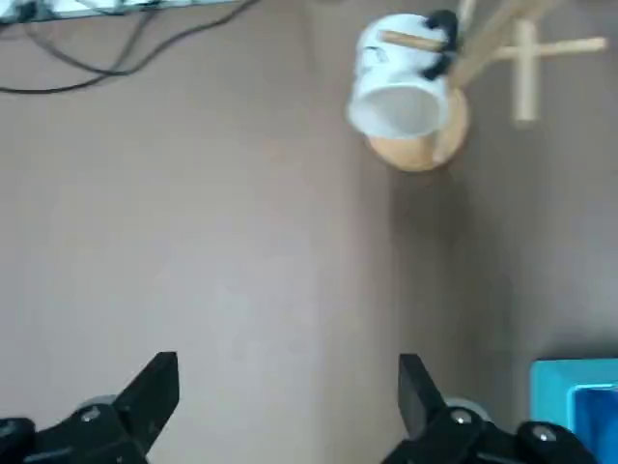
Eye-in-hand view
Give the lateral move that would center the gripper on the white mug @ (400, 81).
right by 8.4 cm

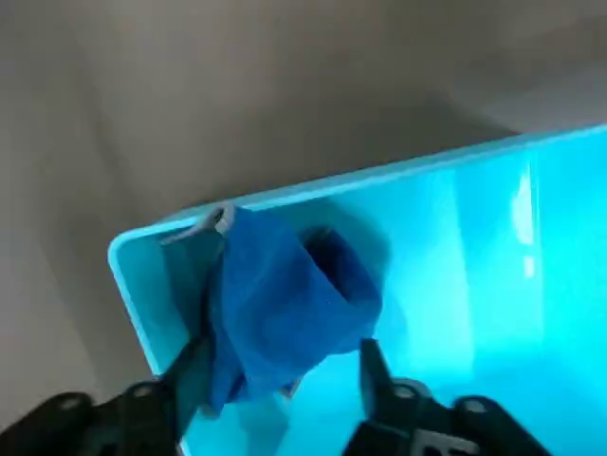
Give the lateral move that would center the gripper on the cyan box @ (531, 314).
right by 21.4 cm

